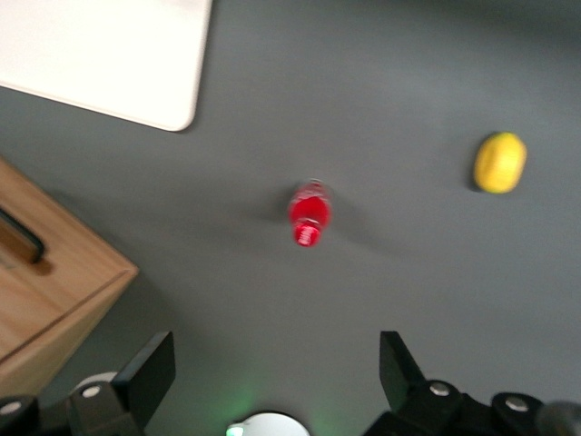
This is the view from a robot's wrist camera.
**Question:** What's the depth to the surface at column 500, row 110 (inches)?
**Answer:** about 19.7 inches

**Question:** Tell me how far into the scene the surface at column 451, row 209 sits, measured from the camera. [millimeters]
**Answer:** about 548 millimeters

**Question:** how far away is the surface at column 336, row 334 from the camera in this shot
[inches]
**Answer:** about 25.0 inches

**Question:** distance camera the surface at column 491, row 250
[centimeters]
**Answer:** about 56.2 centimeters

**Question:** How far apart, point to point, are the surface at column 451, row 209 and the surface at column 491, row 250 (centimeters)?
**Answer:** about 9.8 centimeters

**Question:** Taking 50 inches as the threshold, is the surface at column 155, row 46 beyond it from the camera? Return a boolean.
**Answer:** false

